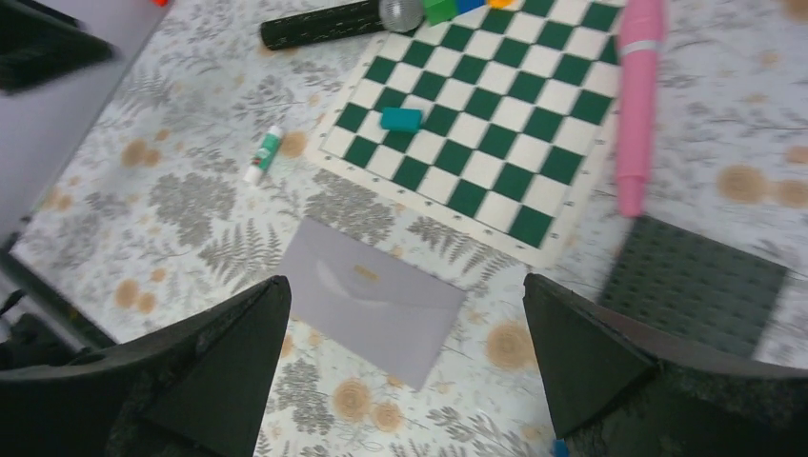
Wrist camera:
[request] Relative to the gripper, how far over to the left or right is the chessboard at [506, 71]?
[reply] Around 4.6 inches to the right.
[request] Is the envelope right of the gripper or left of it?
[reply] The answer is left.
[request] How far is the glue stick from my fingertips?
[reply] I estimate 17.4 inches.
